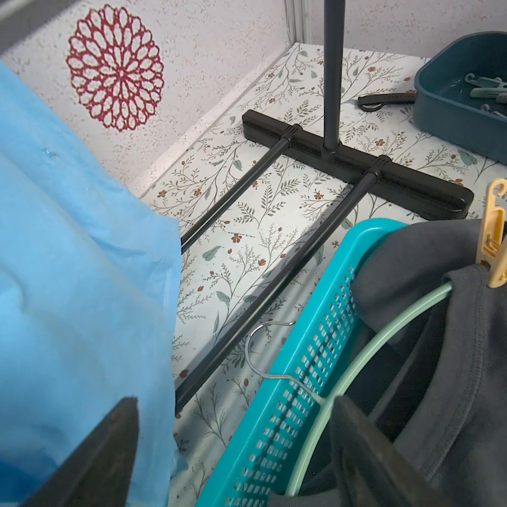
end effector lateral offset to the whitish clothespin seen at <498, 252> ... 0.18 m to the right
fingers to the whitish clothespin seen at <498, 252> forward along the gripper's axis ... 0.11 m
